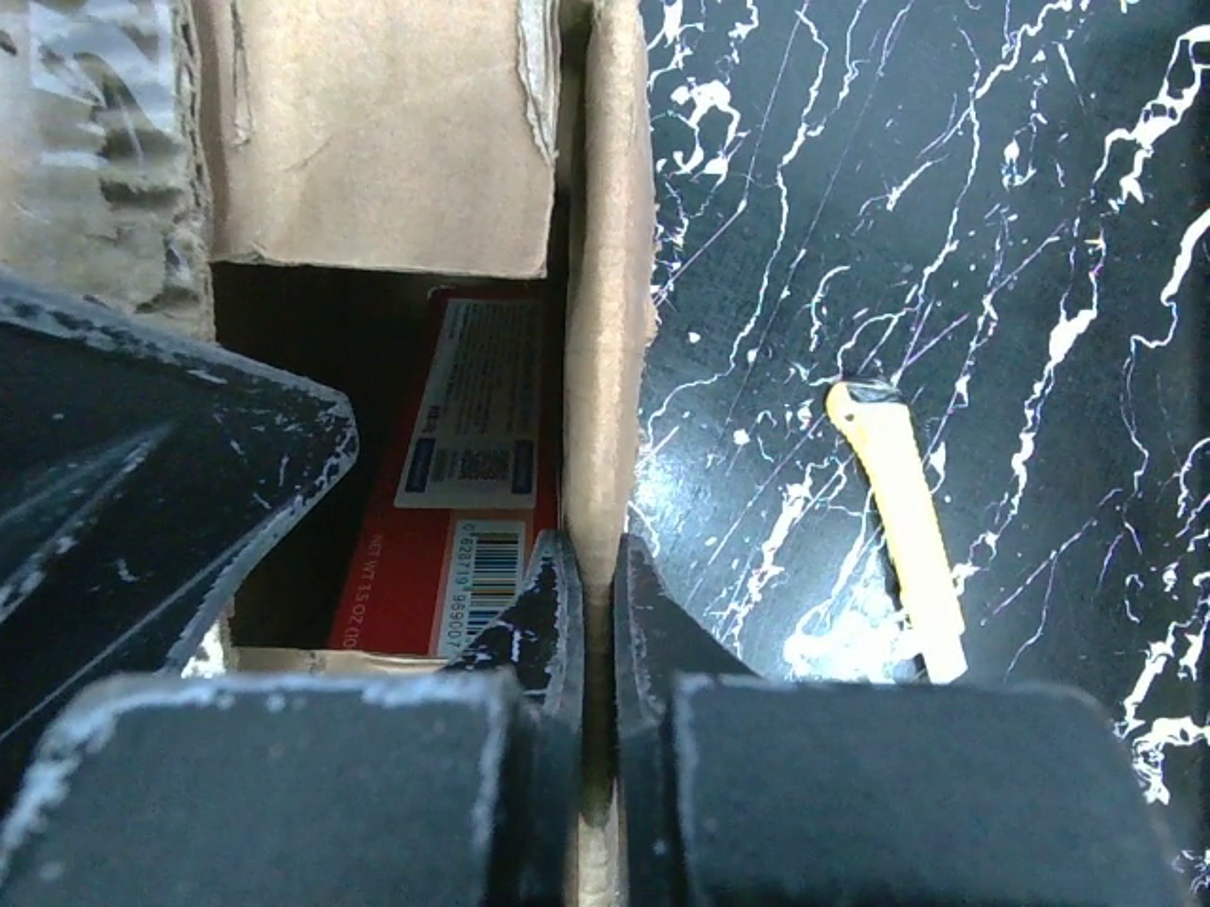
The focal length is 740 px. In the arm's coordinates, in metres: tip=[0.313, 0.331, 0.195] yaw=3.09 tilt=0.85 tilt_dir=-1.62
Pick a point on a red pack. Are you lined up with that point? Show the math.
Red pack: pixel (464, 499)
Going straight down, the gripper lands at: (603, 557)
Gap right in the picture ≈ -0.036 m
Gap up in the picture ≈ 0.009 m
Picture right, in the arm's axes = (cos(yaw), sin(yaw)) = (cos(3.09), sin(3.09)) = (-0.999, 0.052)
Picture up, in the arm's axes = (-sin(yaw), cos(yaw)) = (-0.052, -0.999)
Move = gap right · picture right + gap up · picture up = -0.036 · (-0.999, 0.052) + 0.009 · (-0.052, -0.999) = (0.035, -0.011) m
Goal = tip + move = (0.313, 0.331) + (0.035, -0.011) = (0.348, 0.320) m
Distance to move = √(0.035² + (-0.011)²) = 0.037 m
Lined up (within 0.02 m)? 0.037 ≥ 0.02, so no
